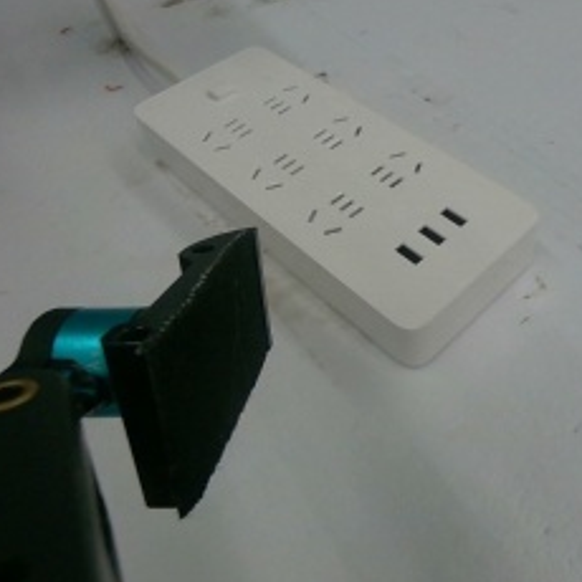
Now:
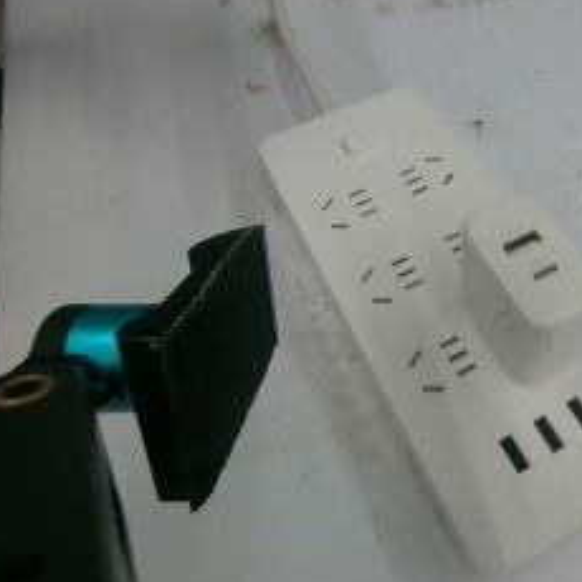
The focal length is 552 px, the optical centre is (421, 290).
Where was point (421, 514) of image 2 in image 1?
[352, 342]
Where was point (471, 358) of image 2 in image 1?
[358, 204]
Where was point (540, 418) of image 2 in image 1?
[423, 227]
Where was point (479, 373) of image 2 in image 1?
[367, 212]
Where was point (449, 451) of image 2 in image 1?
[358, 267]
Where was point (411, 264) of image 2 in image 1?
[291, 158]
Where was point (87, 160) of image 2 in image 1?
out of view
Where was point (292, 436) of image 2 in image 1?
hidden
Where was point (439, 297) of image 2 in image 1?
[320, 174]
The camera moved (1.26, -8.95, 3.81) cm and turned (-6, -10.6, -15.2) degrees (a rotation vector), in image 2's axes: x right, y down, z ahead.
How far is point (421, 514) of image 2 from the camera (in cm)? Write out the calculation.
In image 1: (352, 342)
Lens distortion: small
Without the rotation = (352, 342) rotated by (6, 10.6, 15.2) degrees = (450, 278)
Shift in y = 278 - 514 = -236 px
Pixels from centre = 278 - 290 = -12 px
Depth = (focal length × move down - pixels from centre × move ahead) / shift = (552 × (-8.95) - (-12) × 3.81) / (-236) = (-4940.4 - (-45.72)) / (-236) = -4894.68 / (-236) = 20.7 cm
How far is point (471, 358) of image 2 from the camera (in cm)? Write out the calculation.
In image 1: (358, 204)
Lens distortion: small
Without the rotation = (358, 204) rotated by (6, 10.6, 15.2) degrees = (492, 144)
Shift in y = 144 - 358 = -214 px
Pixels from centre = 144 - 290 = -146 px
Depth = (focal length × move down - pixels from centre × move ahead) / shift = (552 × (-8.95) - (-146) × 3.81) / (-214) = (-4940.4 - (-556.26)) / (-214) = -4384.14 / (-214) = 20.5 cm
